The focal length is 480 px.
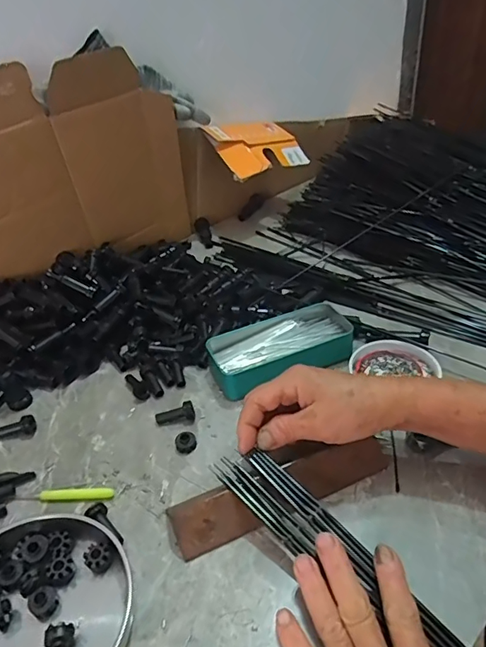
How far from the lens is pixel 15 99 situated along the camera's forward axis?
548mm

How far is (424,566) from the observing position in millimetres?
341

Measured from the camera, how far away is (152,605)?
33.8 cm

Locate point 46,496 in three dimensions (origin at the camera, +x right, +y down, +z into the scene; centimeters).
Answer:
(-16.9, 14.9, 41.5)

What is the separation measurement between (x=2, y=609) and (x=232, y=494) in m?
0.17

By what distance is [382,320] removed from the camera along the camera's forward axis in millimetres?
581

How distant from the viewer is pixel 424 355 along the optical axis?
508 mm

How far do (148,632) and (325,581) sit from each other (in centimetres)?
12.5

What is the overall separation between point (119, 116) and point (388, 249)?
40.3 centimetres

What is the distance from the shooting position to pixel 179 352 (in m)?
0.54

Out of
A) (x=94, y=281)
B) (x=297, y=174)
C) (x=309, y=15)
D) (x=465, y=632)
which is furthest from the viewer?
(x=309, y=15)

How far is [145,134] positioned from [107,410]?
0.39 m

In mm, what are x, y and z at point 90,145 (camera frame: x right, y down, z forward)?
(-198, -231, 634)

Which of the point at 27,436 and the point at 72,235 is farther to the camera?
the point at 72,235

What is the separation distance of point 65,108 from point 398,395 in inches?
19.77

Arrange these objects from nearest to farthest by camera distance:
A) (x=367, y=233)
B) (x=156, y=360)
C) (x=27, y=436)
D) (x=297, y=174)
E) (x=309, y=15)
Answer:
(x=27, y=436) → (x=156, y=360) → (x=367, y=233) → (x=297, y=174) → (x=309, y=15)

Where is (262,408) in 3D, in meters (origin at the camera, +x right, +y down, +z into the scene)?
(0.016, 0.069, 0.389)

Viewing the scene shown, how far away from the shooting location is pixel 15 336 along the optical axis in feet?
1.86

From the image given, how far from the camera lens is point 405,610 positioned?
0.29 m

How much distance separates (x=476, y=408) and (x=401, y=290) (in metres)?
0.29

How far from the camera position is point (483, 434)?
0.36m

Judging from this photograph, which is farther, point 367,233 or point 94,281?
point 367,233

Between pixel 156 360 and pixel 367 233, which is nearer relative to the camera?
pixel 156 360
